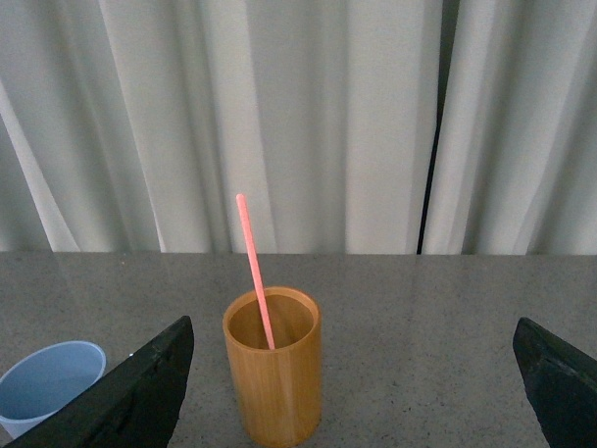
**Are my finger tips less than 20 cm off from the blue cup?**
no

